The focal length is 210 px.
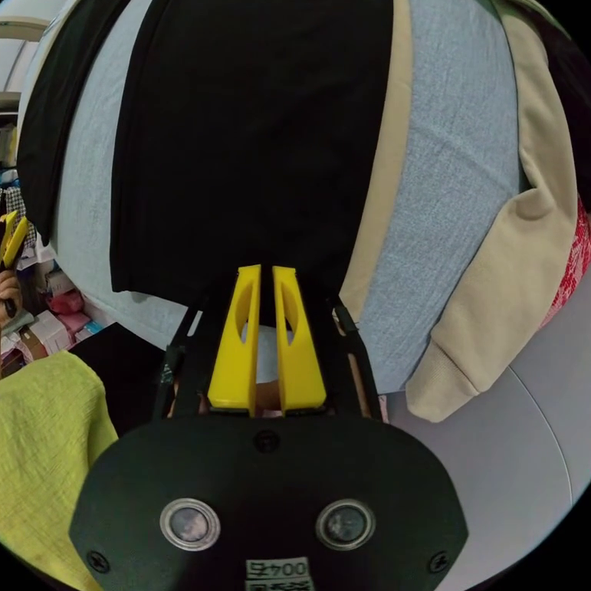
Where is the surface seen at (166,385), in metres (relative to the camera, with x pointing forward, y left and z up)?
(0.061, 0.043, -0.032)

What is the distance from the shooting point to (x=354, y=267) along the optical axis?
0.448 feet

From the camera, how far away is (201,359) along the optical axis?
68 mm

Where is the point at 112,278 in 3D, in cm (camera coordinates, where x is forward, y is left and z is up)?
(14.4, 16.2, 1.2)

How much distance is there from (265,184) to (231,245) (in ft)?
0.157

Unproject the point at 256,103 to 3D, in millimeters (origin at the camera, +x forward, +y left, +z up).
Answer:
(97, 21, 118)

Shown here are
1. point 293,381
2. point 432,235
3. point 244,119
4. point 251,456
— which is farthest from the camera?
point 432,235

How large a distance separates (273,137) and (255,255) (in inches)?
3.08

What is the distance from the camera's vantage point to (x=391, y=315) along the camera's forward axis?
0.507 feet

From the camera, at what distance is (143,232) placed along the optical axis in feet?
0.451

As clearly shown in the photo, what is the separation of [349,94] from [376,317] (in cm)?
15.4

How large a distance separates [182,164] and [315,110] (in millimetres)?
96

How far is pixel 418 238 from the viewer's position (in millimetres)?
128

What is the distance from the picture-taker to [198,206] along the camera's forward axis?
0.421 feet

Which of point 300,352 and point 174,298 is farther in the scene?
point 174,298

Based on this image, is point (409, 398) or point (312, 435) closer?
point (312, 435)

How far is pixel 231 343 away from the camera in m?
0.075

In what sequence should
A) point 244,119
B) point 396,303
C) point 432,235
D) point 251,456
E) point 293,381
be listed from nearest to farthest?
1. point 251,456
2. point 293,381
3. point 244,119
4. point 432,235
5. point 396,303

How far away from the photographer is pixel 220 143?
0.358ft

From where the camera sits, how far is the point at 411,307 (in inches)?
5.93

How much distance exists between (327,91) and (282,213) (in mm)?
85

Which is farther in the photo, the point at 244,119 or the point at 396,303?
the point at 396,303

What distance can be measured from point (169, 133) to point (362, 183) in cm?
13.8
